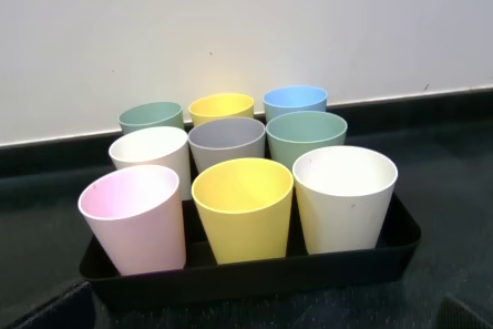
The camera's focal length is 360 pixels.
Question: Quick check: width of the yellow cup near (243, 187), in centimetres?
Answer: 6.5

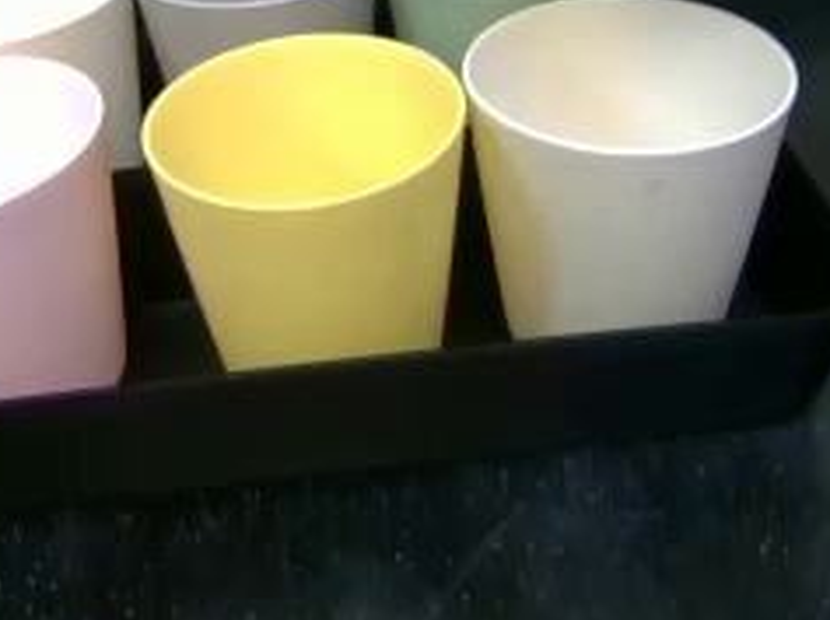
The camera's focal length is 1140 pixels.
Question: Quick check: width of the yellow plastic cup near (306, 131), in centimetres?
Answer: 6.4

